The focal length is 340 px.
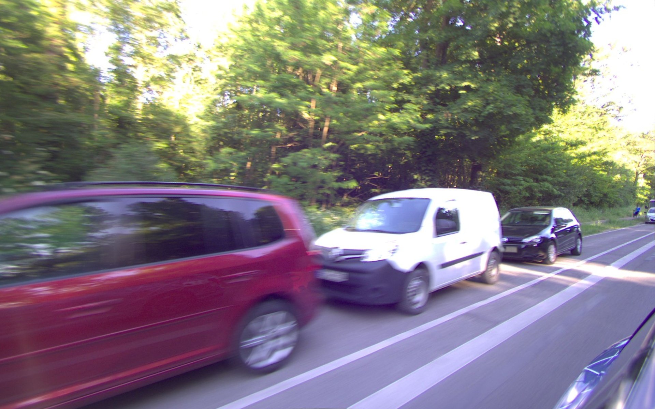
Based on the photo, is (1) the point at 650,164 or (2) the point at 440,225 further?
(1) the point at 650,164

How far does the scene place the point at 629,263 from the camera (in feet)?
27.9

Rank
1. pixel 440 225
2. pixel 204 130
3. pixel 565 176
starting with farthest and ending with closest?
pixel 565 176, pixel 204 130, pixel 440 225

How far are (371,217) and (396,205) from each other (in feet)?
1.59

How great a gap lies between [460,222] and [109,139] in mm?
11597

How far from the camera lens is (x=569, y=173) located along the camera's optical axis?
99.4 ft

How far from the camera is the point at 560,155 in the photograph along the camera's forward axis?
85.5ft

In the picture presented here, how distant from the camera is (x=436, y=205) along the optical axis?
5.28m

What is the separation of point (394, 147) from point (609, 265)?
34.0ft

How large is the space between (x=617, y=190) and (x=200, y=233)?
5466cm

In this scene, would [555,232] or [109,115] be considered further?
[109,115]

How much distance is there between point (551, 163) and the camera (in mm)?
25683

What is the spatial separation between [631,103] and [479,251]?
72942 millimetres

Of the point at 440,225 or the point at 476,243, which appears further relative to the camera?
the point at 476,243

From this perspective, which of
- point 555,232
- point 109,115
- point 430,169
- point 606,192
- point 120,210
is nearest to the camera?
point 120,210

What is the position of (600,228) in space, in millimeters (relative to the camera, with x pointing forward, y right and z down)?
(20302, 16612, 1638)

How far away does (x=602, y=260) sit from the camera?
889 centimetres

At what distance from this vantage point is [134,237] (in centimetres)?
242

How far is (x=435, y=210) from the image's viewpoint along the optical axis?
5.18m

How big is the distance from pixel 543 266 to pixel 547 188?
86.0ft

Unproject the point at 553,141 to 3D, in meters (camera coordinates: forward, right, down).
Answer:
(27.04, 18.41, -4.52)

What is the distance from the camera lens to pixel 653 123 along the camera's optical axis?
67482 millimetres

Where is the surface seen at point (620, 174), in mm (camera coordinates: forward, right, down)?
(41765, 36632, -3140)
